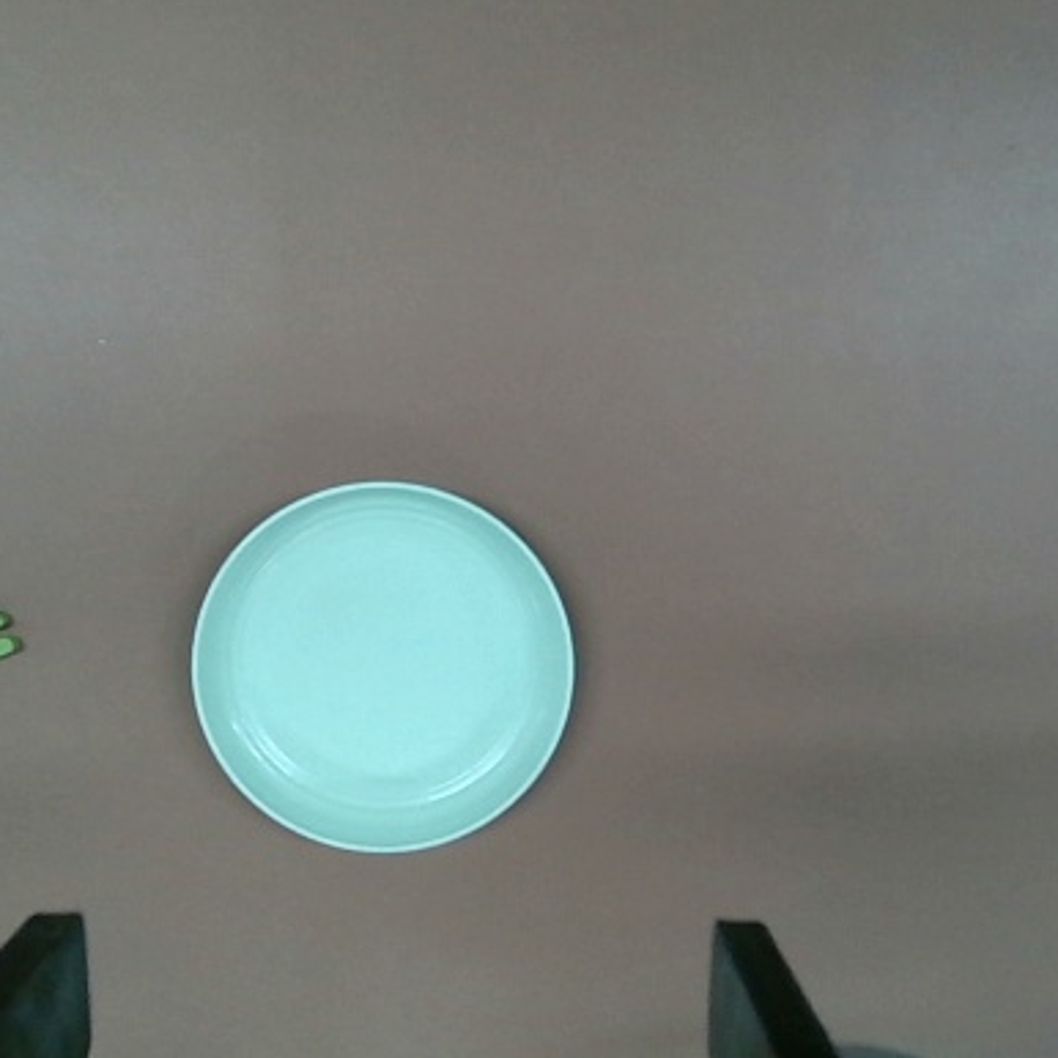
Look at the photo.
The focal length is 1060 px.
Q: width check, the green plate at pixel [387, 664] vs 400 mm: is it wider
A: No.
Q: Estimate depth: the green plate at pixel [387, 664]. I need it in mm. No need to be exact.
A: 572
